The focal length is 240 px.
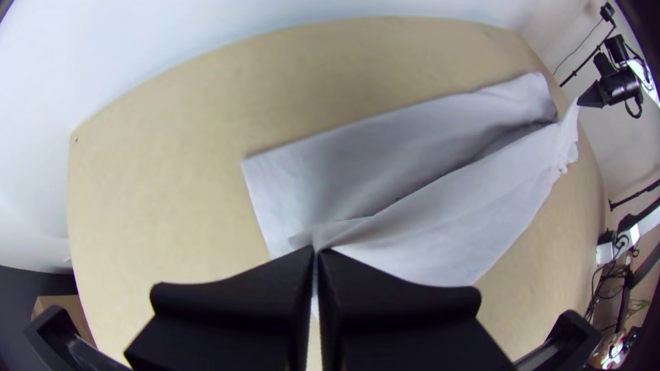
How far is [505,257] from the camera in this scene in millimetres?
218

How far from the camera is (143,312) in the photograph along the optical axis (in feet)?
0.57

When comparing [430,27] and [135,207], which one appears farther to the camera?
[430,27]

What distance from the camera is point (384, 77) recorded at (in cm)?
27.7

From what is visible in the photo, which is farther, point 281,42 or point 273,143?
point 281,42

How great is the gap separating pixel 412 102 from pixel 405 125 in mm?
45

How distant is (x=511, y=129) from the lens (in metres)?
0.27

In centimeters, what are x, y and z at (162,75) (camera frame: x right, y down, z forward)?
(-21.5, -15.9, 25.7)

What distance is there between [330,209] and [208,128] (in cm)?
15.7

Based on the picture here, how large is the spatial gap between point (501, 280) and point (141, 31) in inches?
21.63

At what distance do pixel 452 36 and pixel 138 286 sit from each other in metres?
0.63

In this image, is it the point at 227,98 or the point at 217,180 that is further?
the point at 227,98

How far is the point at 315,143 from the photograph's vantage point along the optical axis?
0.24 metres

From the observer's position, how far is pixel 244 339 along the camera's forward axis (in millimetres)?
36

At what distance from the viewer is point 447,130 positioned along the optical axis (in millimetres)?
252

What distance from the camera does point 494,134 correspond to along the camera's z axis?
0.845 ft

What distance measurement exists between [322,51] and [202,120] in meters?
0.18

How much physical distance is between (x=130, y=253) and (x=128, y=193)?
0.07 metres

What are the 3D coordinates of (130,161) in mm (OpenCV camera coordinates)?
(-218, -31, 218)

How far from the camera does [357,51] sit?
0.946 ft

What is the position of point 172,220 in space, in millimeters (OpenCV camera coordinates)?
(-142, 32, 205)

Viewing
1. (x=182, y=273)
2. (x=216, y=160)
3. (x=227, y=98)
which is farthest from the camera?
(x=227, y=98)

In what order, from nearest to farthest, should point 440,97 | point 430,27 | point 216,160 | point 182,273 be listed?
1. point 182,273
2. point 216,160
3. point 440,97
4. point 430,27
